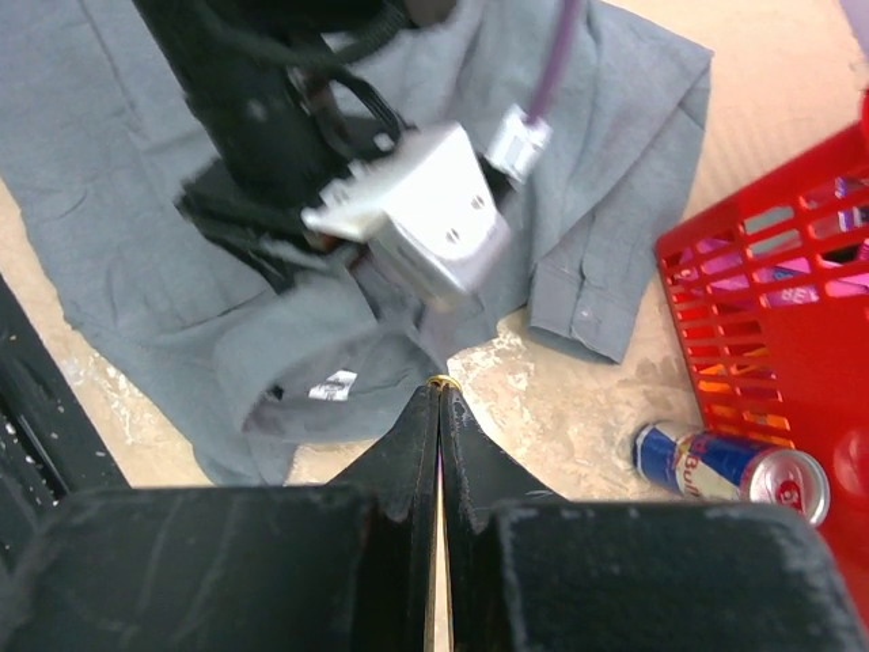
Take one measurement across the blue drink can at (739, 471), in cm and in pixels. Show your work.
Actual span: about 13.1 cm
Edges: (635, 448), (829, 492)
Span in pixels = sqrt((829 - 635)^2 + (492 - 448)^2) = 199 px
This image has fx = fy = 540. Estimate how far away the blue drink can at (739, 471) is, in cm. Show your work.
Distance = focal length * actual span / span in pixels = 540 * 13.1 / 199 = 35.5 cm
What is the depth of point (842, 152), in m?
0.24
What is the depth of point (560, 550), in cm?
3.1
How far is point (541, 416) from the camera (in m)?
0.41
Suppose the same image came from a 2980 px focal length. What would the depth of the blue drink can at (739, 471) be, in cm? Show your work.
Distance = focal length * actual span / span in pixels = 2980 * 13.1 / 199 = 196.2 cm
